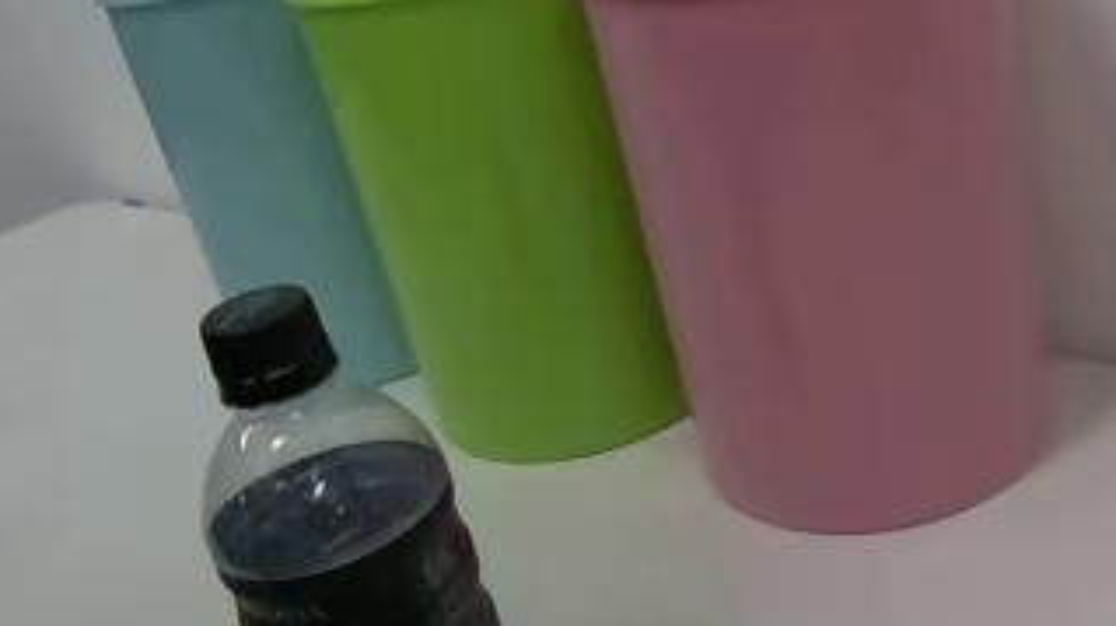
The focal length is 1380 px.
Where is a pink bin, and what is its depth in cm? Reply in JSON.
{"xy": [823, 155], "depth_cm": 46.9}
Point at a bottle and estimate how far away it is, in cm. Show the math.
Location: (358, 582)
Endpoints: (244, 619), (470, 544)
Span in the image = sqrt((470 - 244)**2 + (619 - 544)**2) = 238 px
Physical span ~ 6.4 cm
Depth = focal length * physical span / span in the image = 1380 * 6.4 / 238 = 37.1 cm
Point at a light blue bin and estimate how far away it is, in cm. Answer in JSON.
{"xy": [236, 103], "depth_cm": 66.3}
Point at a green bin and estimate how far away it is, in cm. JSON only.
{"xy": [474, 124], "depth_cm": 56.0}
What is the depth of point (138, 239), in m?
1.054
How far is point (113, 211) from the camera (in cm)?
113.5
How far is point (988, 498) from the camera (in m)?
0.543
